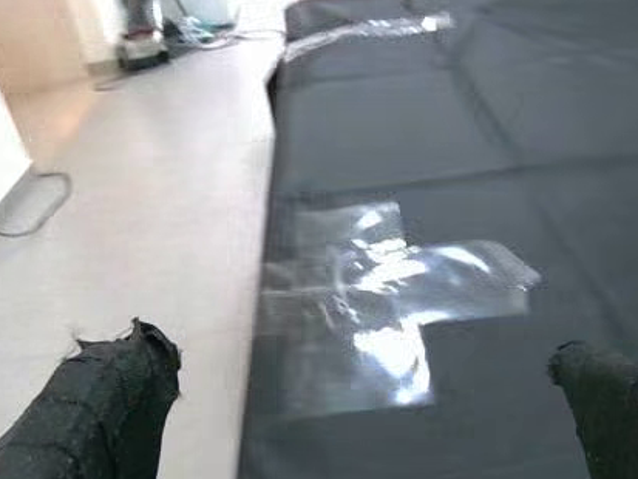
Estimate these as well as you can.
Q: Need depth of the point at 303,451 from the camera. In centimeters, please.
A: Approximately 23.2 centimeters.
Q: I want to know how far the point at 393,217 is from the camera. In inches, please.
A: 14.4 inches from the camera.
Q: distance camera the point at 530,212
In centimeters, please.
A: That's 34.7 centimeters.
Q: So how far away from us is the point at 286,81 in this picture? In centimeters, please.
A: I'd estimate 59.5 centimeters.
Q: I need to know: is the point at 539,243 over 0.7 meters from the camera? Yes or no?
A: No
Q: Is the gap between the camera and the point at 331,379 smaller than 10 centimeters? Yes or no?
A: No
